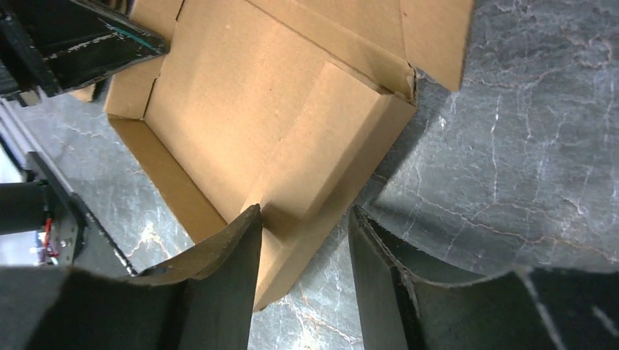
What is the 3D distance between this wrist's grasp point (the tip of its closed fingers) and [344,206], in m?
0.019

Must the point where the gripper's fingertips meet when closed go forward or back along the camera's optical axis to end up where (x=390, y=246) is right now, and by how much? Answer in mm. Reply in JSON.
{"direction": "back", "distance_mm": 57}

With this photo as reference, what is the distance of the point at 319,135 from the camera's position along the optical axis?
131 mm

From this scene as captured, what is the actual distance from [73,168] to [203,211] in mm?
272

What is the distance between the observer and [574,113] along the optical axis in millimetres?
110

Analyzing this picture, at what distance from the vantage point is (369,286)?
0.098 m

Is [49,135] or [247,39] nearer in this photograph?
[247,39]

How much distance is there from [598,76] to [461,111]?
4.3cm

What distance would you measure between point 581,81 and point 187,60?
0.752ft

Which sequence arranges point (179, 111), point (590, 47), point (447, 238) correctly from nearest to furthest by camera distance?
point (590, 47) → point (447, 238) → point (179, 111)

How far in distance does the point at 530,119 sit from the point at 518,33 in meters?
0.033

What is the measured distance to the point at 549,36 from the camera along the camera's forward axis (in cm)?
11.3

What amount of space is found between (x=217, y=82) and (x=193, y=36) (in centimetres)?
4.6

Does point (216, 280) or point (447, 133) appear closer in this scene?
point (216, 280)

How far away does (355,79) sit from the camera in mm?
120

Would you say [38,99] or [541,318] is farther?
[38,99]

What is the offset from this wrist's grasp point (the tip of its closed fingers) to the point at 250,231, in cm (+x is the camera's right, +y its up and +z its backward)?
(-2.0, -0.4, 3.3)

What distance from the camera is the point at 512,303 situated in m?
0.036

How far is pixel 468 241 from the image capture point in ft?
0.429

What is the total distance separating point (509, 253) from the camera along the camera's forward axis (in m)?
0.122

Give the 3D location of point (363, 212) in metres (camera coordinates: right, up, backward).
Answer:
(0.023, -0.015, -0.132)

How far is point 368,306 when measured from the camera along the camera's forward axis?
0.101 meters

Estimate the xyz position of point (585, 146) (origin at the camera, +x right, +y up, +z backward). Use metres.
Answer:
(0.096, 0.010, -0.108)

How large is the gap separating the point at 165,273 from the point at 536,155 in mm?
129

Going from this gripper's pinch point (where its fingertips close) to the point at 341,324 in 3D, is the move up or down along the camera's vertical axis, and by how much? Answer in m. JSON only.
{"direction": "down", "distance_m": 0.062}

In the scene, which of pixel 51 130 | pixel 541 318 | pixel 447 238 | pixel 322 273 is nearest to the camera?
pixel 541 318

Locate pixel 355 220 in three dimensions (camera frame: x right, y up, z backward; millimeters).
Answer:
(19, -18, -126)
